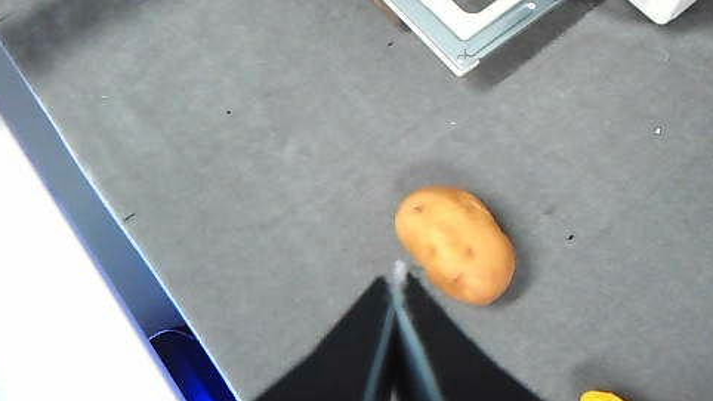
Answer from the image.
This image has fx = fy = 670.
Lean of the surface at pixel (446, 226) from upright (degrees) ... 79°
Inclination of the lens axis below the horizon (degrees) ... 70°
